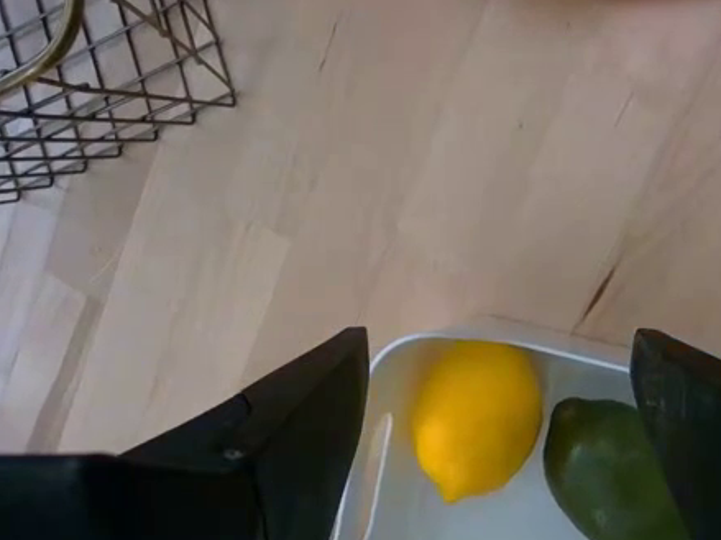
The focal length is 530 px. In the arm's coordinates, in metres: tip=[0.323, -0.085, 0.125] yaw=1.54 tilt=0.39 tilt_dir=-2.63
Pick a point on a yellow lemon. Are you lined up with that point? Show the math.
Yellow lemon: pixel (477, 419)
Where the gripper would land: (520, 295)
Gap right in the image ≈ -0.014 m
Gap up in the image ≈ -0.042 m
Image right, in the arm's axes = (cos(yaw), sin(yaw)) = (cos(1.54), sin(1.54)) = (0.031, 1.000)
Image up, in the arm's axes = (-sin(yaw), cos(yaw)) = (-1.000, 0.031)
Move = gap right · image right + gap up · image up = -0.014 · (0.031, 1.000) + (-0.042) · (-1.000, 0.031) = (0.042, -0.015) m
Target = tip + move = (0.323, -0.085) + (0.042, -0.015) = (0.365, -0.100) m
Length of the move = √(0.042² + (-0.015)²) = 0.045 m
Lined up (within 0.02 m)? 0.045 ≥ 0.02, so no
